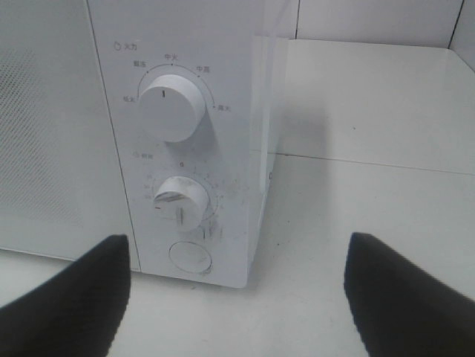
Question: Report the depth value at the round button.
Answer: approx. 303 mm

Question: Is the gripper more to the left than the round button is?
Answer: no

